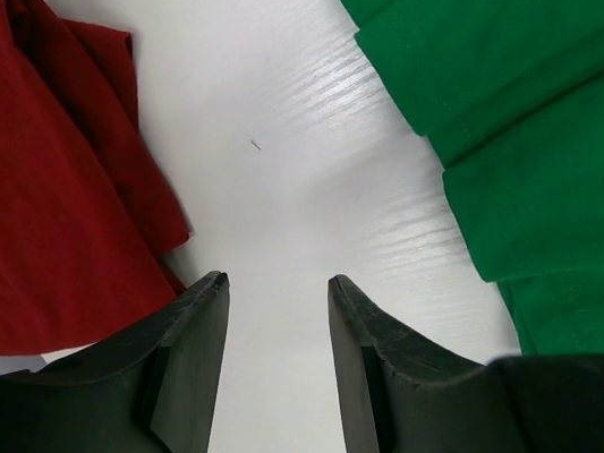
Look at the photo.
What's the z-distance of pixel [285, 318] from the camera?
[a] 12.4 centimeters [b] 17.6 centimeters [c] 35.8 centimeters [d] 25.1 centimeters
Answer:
[d]
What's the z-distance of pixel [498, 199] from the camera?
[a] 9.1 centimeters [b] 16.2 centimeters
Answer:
[b]
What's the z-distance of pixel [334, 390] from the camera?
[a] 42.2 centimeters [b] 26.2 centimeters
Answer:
[b]
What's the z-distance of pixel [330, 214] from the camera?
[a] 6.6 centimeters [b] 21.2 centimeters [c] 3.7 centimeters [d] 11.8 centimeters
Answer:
[b]
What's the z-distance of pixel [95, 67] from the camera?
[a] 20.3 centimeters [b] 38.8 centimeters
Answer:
[a]
